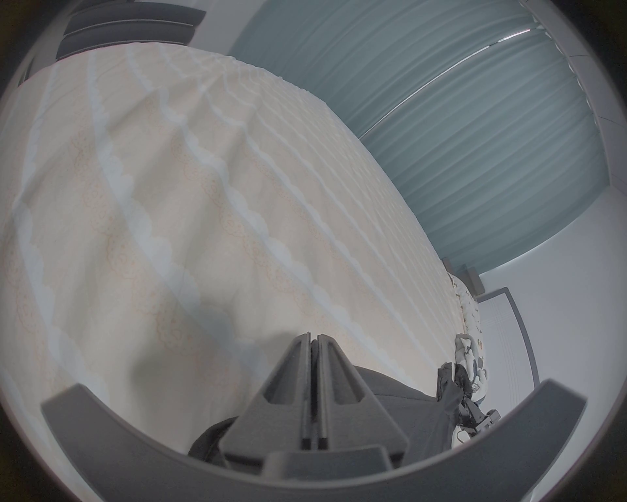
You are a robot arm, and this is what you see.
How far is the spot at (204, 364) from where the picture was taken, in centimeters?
7.2cm
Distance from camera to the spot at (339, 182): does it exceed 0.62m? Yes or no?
no
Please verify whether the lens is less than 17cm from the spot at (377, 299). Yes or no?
no
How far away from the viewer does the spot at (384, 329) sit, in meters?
0.198m
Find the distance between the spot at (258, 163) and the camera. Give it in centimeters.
17.0cm
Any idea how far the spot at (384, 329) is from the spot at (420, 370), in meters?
0.144m
